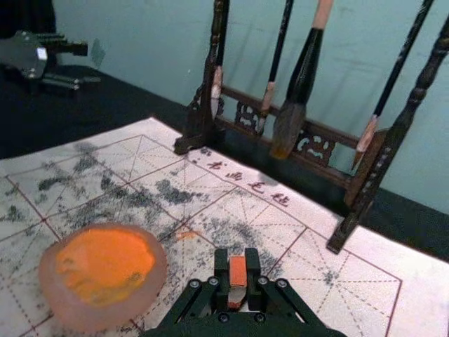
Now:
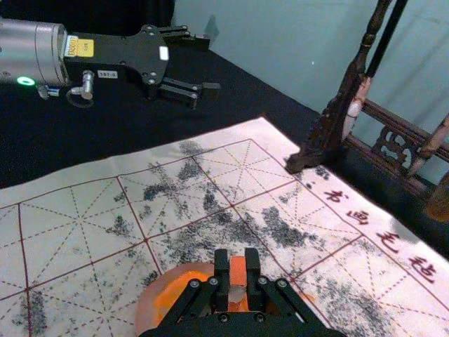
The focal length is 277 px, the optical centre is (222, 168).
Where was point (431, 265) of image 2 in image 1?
[286, 196]
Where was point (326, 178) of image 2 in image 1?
[209, 155]
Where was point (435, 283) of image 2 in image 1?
[288, 206]
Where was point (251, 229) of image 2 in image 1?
[146, 197]
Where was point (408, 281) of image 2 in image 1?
[270, 208]
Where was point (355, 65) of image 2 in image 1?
[209, 60]
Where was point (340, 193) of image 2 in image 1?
[220, 163]
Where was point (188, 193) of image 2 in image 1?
[85, 180]
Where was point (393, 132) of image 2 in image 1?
[244, 104]
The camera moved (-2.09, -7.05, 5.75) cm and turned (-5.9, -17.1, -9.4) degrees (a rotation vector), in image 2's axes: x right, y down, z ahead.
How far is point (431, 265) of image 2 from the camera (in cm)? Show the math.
In image 1: (286, 196)
Lens distortion: small
Without the rotation = (286, 196) rotated by (5.9, 17.1, 9.4) degrees = (377, 188)
Disparity in y = 188 - 265 = -77 px
Pixels from centre = 188 - 168 = 20 px
Depth = (focal length · move down - pixels from centre · move ahead) / disparity = (277 · (-7.05) - 20 · 5.75) / (-77) = (-1952.85 - 115) / (-77) = -2067.85 / (-77) = 26.9 cm
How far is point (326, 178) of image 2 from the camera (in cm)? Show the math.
In image 1: (209, 155)
Lens distortion: small
Without the rotation = (209, 155) rotated by (5.9, 17.1, 9.4) degrees = (298, 130)
Disparity in y = 130 - 178 = -48 px
Pixels from centre = 130 - 168 = -38 px
Depth = (focal length · move down - pixels from centre · move ahead) / disparity = (277 · (-7.05) - (-38) · 5.75) / (-48) = (-1952.85 - (-218.5)) / (-48) = -1734.35 / (-48) = 36.1 cm
